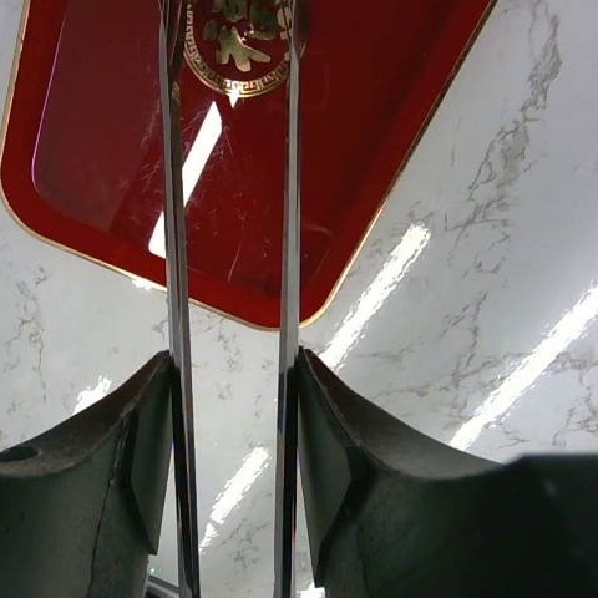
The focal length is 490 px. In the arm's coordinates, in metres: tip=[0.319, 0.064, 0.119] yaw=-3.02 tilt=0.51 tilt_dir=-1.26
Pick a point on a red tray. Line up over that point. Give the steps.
Red tray: at (80, 152)
Spot straight below the gripper: (257, 261)
Offset right in the image ~ -0.085 m
Offset up in the image ~ 0.053 m
Image right, in the arm's axes = (cos(yaw), sin(yaw)) = (cos(-3.02), sin(-3.02)) = (-0.993, -0.121)
Image up, in the arm's axes = (-sin(yaw), cos(yaw)) = (0.121, -0.993)
Move = offset right * image right + offset up * image up = -0.085 * (-0.993, -0.121) + 0.053 * (0.121, -0.993) = (0.091, -0.042) m
Goal = tip + move = (0.319, 0.064) + (0.091, -0.042) = (0.410, 0.022) m
Length of the move = sqrt(0.091**2 + (-0.042)**2) = 0.100 m
Lined up before moving (within 0.02 m)? 0.100 >= 0.02, so no
